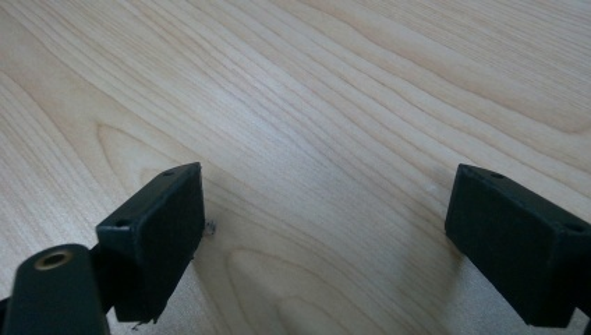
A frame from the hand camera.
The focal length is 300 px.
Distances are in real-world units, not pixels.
From pixel (443, 59) to pixel (218, 240) it is 0.124 m.
In this photo, of pixel (268, 56) and pixel (218, 240), the more distant one is pixel (268, 56).
In this image, the depth of pixel (443, 59) is roughly 0.137 m.
The nearer to the camera, of pixel (375, 193) and pixel (31, 36), is pixel (375, 193).
